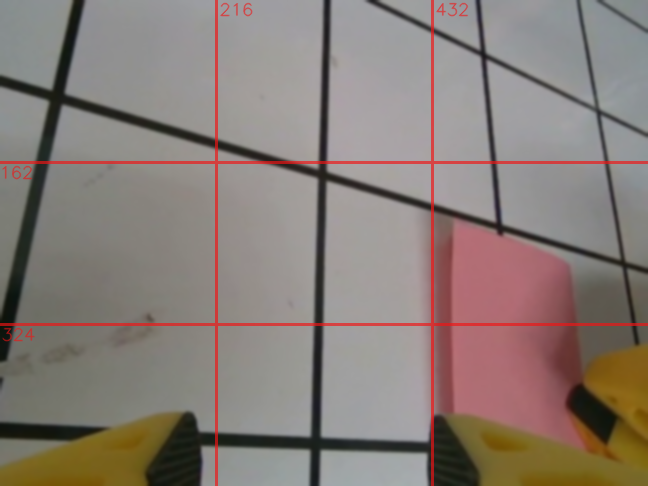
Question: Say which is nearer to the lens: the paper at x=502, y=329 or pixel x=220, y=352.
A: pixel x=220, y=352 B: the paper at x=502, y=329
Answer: A

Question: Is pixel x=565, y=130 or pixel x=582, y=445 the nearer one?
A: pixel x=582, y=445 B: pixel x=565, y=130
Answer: A

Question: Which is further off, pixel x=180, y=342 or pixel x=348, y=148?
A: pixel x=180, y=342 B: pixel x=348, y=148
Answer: B

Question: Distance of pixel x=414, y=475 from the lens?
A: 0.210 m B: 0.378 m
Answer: A

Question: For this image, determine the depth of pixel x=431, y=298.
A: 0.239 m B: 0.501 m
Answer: A

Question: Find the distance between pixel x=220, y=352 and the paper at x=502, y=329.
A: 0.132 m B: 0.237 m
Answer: A

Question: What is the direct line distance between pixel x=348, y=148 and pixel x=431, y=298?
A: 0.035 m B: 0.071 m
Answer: B

